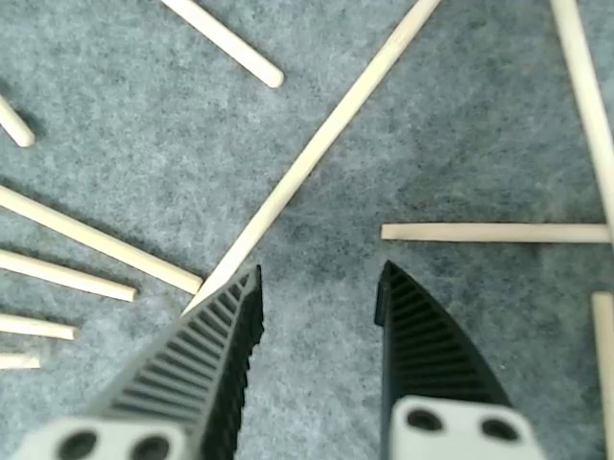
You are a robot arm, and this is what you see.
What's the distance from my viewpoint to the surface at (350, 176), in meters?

It's 0.136m away.

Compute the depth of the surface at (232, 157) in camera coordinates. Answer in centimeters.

About 13.8cm.

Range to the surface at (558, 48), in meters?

I'd estimate 0.127m.

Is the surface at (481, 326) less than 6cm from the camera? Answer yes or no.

No

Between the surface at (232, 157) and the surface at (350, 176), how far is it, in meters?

It comes to 0.038m.

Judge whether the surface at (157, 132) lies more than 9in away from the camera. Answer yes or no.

No

